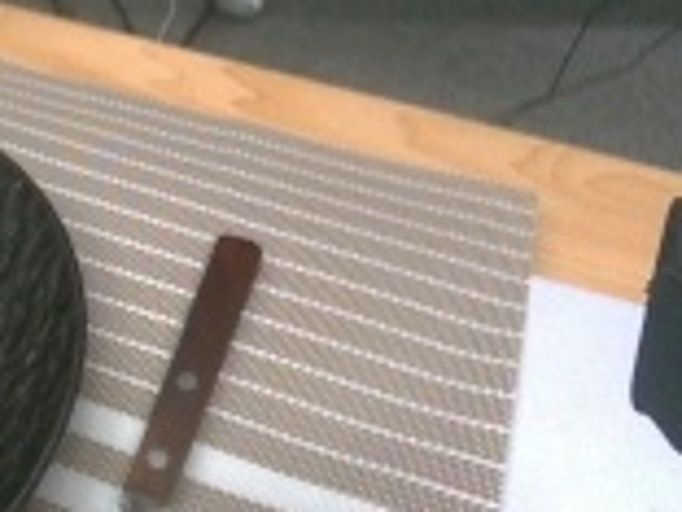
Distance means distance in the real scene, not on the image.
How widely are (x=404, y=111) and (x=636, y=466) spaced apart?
183 millimetres

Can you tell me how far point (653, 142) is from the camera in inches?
55.60

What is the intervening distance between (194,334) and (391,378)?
63 millimetres

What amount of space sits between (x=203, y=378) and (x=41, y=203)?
77 mm

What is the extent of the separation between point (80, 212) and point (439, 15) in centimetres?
126.9

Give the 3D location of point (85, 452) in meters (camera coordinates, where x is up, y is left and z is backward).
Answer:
(-0.057, 0.074, -0.271)

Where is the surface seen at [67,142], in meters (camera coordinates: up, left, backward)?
(0.044, 0.105, -0.354)

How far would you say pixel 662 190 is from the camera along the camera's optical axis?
0.416 m

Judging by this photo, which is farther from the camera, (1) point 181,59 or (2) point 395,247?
(1) point 181,59

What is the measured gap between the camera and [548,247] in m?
0.379

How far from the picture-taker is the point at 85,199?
336mm

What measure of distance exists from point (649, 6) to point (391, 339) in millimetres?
1454

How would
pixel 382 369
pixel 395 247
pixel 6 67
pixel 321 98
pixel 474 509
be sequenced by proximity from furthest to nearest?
pixel 321 98, pixel 6 67, pixel 395 247, pixel 382 369, pixel 474 509

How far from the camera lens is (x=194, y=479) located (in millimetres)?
274

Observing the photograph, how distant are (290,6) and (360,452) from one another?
50.04 inches

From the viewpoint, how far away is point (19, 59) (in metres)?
0.405

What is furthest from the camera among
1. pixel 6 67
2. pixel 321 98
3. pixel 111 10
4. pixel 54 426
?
pixel 111 10

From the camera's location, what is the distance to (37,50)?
0.410m

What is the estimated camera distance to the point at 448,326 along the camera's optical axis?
1.073 feet

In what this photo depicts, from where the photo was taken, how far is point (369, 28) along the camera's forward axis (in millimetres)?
1475

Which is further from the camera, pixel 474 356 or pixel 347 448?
pixel 474 356

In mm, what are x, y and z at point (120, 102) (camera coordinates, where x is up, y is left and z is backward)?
(64, 92, -384)

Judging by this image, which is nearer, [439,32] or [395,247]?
[395,247]
